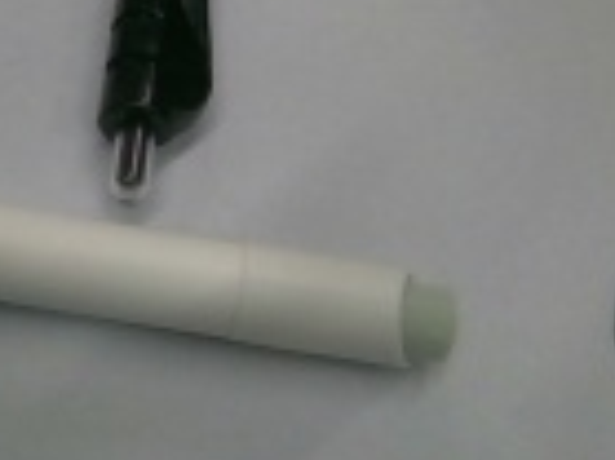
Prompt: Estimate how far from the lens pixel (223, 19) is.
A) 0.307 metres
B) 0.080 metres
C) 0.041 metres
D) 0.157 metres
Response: D)

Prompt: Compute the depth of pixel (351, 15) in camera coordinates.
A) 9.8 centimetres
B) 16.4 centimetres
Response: B)

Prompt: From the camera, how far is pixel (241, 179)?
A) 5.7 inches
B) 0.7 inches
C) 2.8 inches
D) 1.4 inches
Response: A)

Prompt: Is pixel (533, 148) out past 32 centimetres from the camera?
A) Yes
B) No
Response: B)

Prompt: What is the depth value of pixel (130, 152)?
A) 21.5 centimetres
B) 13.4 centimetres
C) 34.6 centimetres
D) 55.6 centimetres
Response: B)

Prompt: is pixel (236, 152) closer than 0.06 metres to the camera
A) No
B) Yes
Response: A)

